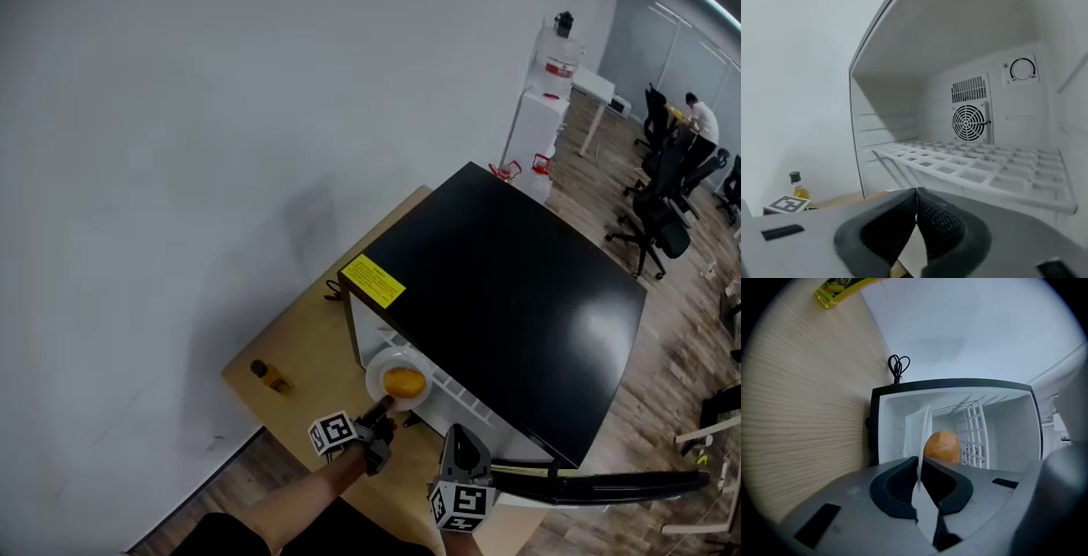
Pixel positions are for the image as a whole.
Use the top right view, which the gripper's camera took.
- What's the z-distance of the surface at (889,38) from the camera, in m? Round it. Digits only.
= 0.15
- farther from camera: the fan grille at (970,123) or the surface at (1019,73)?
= fan grille at (970,123)
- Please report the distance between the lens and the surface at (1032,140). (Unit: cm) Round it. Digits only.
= 16
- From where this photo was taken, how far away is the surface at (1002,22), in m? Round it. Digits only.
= 0.10
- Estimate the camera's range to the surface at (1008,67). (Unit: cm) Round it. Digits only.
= 17
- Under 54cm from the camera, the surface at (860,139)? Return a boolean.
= true
